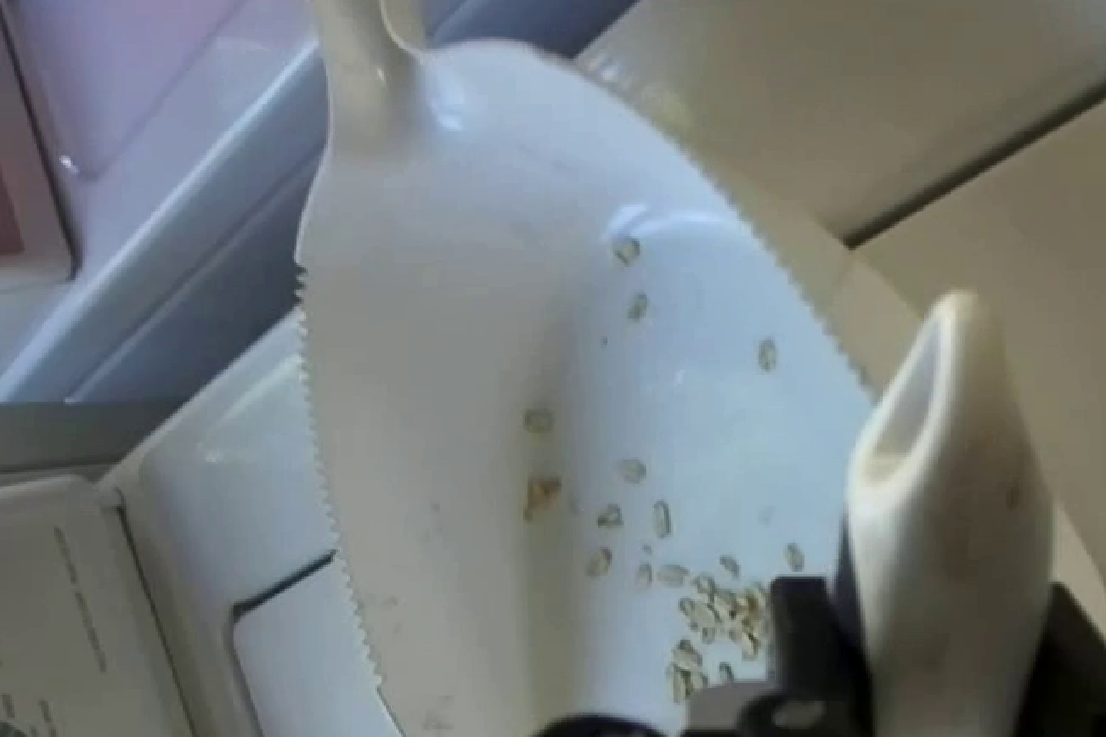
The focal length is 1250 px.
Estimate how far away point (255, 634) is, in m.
0.514
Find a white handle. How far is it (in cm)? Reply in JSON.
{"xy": [947, 496], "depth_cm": 14.3}
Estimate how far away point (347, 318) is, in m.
0.337
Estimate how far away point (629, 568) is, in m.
0.363
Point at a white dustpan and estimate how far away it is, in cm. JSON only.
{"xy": [592, 403], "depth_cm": 36.4}
